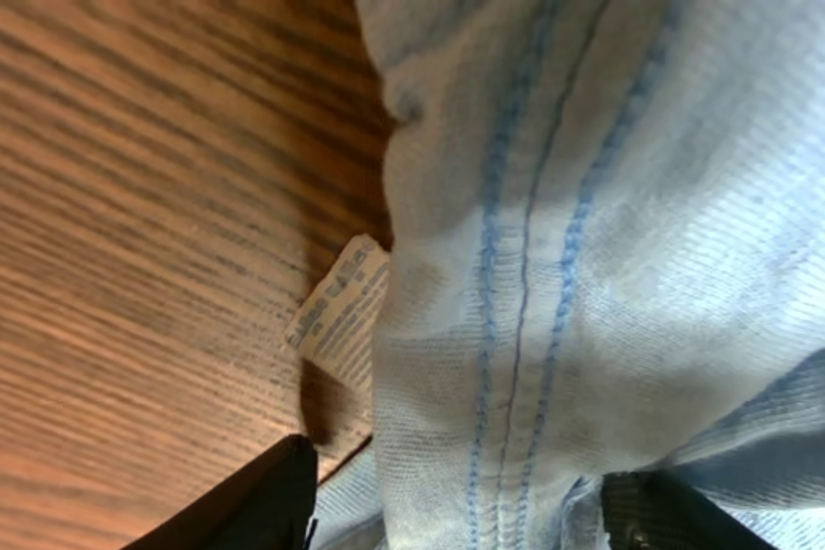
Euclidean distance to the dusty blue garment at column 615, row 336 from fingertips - 44 mm
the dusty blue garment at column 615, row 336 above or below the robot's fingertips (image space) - above
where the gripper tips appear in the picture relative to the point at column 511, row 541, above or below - above
